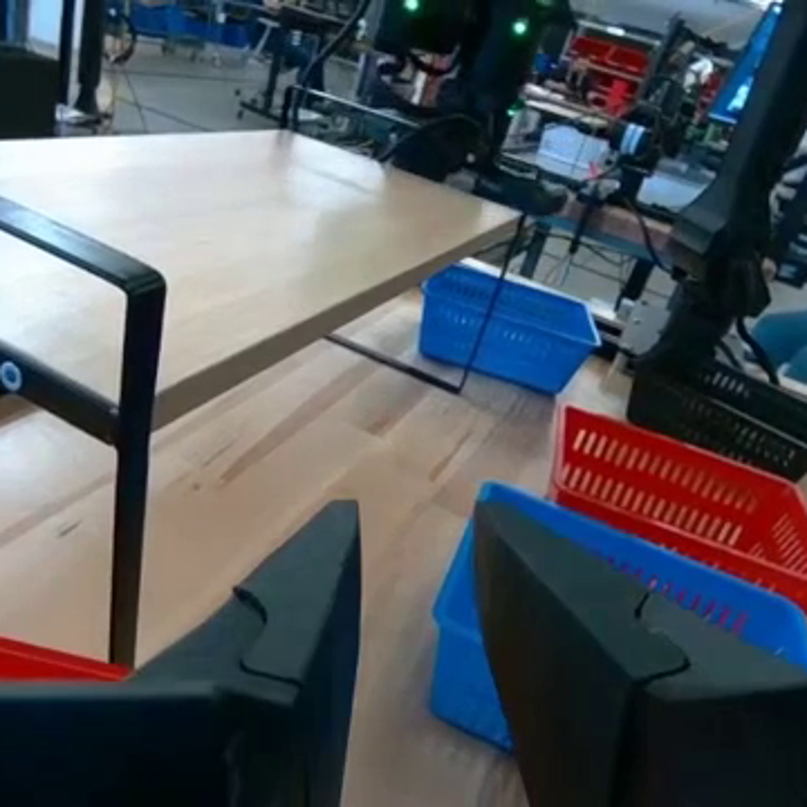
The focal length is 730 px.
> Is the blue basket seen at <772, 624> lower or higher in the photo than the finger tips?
lower
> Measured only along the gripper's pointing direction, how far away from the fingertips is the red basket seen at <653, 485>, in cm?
32.8 cm
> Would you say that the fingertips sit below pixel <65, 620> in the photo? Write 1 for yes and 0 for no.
0
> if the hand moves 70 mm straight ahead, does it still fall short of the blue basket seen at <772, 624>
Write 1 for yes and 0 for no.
1
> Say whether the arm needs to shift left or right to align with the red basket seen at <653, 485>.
right
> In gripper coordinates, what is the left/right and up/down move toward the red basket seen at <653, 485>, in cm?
17.7 cm right / 15.0 cm down
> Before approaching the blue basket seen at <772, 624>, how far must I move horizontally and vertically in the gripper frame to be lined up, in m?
0.177 m right / 0.149 m down
